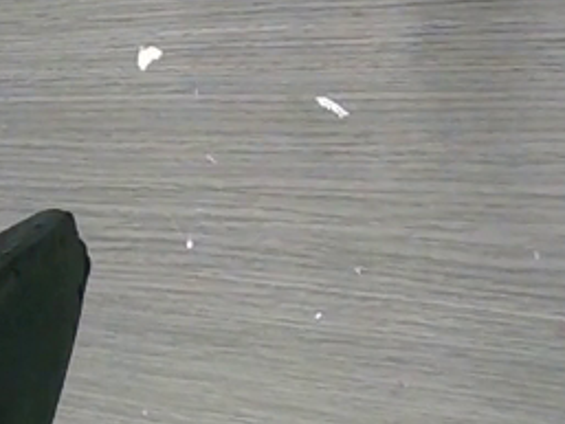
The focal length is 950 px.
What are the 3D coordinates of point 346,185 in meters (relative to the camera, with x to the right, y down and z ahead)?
(0.019, -0.008, 0.279)

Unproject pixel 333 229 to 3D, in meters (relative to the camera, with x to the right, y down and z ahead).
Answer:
(0.016, 0.005, 0.288)

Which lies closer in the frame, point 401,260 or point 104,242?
point 401,260

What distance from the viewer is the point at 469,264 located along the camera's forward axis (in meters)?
0.269

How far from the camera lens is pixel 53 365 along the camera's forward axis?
14.2 cm

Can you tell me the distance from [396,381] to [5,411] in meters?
0.189

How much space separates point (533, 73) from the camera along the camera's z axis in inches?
9.35

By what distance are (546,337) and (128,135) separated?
0.479ft

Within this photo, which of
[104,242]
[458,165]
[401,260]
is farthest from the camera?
[104,242]

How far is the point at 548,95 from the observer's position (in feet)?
0.780

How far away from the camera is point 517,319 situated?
0.878 feet

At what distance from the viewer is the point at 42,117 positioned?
33.0 cm

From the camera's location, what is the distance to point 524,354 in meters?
0.271

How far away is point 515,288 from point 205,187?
0.338ft

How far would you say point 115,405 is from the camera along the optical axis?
14.52 inches

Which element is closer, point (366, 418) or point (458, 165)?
point (458, 165)

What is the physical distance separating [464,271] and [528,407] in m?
0.045

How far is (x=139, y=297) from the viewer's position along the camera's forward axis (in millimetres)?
340

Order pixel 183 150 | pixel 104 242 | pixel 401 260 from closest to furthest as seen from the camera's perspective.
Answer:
pixel 401 260
pixel 183 150
pixel 104 242

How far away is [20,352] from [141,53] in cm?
18.3

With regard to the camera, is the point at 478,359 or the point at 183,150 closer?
the point at 478,359

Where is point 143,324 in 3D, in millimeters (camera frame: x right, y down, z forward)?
(-47, 39, 344)

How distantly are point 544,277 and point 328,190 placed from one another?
0.068 meters
